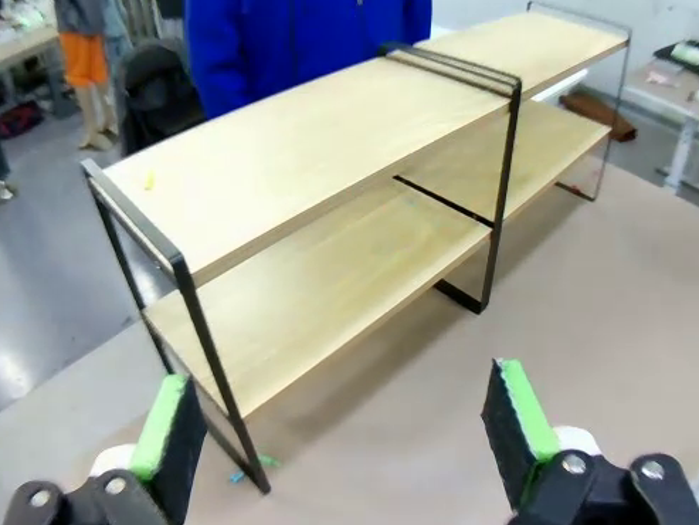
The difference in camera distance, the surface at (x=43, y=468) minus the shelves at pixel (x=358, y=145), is 94 centimetres.
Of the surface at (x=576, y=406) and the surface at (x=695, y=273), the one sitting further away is the surface at (x=695, y=273).
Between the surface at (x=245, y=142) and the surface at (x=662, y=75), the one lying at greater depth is the surface at (x=662, y=75).
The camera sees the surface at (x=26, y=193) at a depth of 275 centimetres.
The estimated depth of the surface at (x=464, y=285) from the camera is 80 centimetres.
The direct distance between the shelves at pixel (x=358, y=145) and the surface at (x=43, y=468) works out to 160 centimetres.
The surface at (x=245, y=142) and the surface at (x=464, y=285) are 46 centimetres apart.
